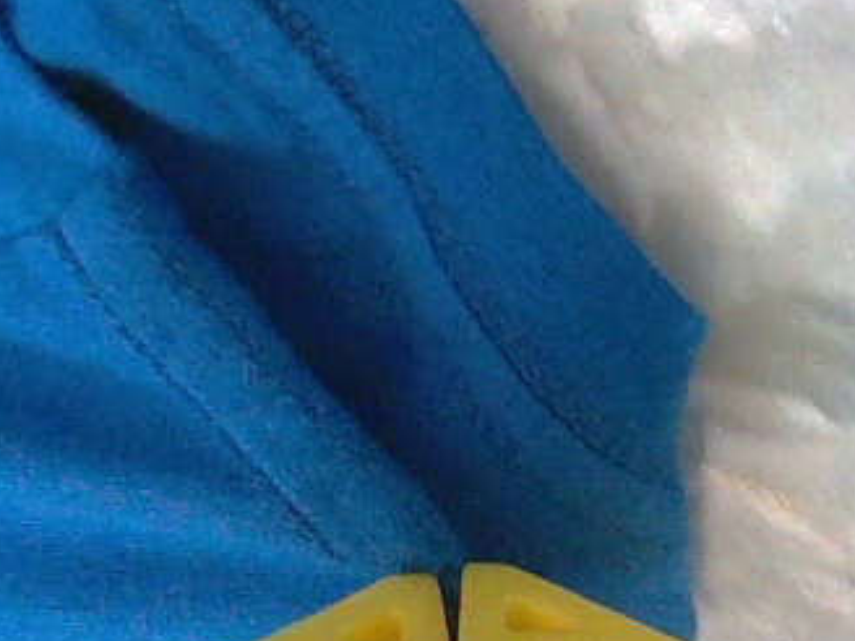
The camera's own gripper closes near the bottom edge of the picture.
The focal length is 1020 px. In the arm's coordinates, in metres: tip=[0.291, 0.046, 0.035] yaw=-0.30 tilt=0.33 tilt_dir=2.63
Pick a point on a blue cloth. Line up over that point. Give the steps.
Blue cloth: pixel (110, 280)
Spot straight below the gripper: (508, 503)
Gap right in the picture ≈ -0.044 m
Gap up in the picture ≈ 0.023 m
Picture right, in the arm's axes = (cos(yaw), sin(yaw)) = (cos(-0.30), sin(-0.30)) = (0.955, -0.296)
Picture up, in the arm's axes = (-sin(yaw), cos(yaw)) = (0.296, 0.955)
Move = gap right × picture right + gap up × picture up = -0.044 × (0.955, -0.296) + 0.023 × (0.296, 0.955) = (-0.035, 0.035) m
Goal = tip + move = (0.291, 0.046) + (-0.035, 0.035) = (0.256, 0.081) m
Length of the move = √((-0.035)² + 0.035²) = 0.049 m
Lined up before moving (within 0.02 m)? 0.049 ≥ 0.02, so no
